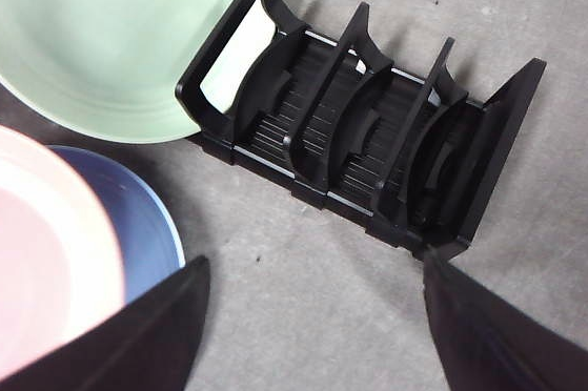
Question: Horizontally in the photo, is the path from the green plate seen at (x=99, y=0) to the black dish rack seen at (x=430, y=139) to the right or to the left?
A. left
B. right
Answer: B.

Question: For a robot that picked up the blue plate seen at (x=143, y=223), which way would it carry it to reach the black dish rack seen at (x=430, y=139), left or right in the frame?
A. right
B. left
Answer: A.

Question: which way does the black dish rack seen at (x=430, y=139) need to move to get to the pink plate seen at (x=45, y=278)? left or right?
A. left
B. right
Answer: A.

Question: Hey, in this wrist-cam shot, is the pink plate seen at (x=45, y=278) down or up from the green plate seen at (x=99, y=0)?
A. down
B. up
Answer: A.

